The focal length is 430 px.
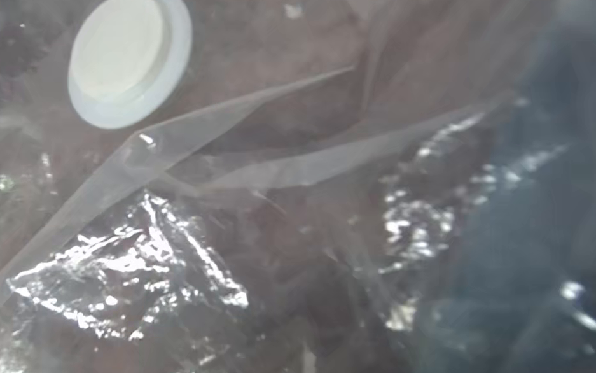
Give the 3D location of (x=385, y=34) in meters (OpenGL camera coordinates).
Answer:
(0.025, 0.045, -0.154)

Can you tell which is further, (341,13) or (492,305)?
(341,13)

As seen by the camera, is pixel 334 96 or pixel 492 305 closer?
pixel 492 305

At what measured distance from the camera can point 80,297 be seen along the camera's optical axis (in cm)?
15.1

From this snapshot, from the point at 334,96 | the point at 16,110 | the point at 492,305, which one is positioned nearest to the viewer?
the point at 492,305

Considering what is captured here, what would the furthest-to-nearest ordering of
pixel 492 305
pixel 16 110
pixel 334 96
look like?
pixel 16 110
pixel 334 96
pixel 492 305

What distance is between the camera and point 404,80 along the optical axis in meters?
0.150

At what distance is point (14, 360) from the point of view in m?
0.150

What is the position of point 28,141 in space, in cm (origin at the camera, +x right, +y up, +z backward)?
(-12.0, 2.0, -17.1)

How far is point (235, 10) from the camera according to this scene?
0.166 metres

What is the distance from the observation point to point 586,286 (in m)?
0.131

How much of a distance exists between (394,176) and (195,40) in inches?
3.42

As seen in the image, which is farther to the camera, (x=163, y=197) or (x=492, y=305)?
(x=163, y=197)

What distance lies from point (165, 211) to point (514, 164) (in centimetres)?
10.6

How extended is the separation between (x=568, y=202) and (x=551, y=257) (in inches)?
0.55

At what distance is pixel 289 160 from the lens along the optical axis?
0.151 m

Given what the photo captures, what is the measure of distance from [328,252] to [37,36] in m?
0.161

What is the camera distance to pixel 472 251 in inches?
5.36

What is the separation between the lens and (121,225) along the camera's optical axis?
15.5 centimetres

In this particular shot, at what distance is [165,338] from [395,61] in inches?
4.48

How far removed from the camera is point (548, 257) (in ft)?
0.437

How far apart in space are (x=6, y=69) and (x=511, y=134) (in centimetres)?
20.3

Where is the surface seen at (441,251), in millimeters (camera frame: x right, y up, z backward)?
(38, -18, -137)
